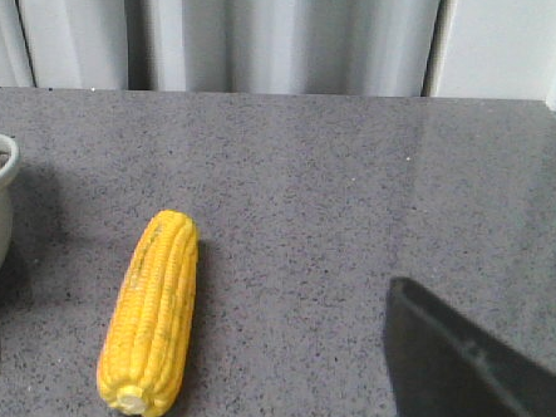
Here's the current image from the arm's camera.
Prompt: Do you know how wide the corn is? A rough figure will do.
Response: 2 in, roughly.

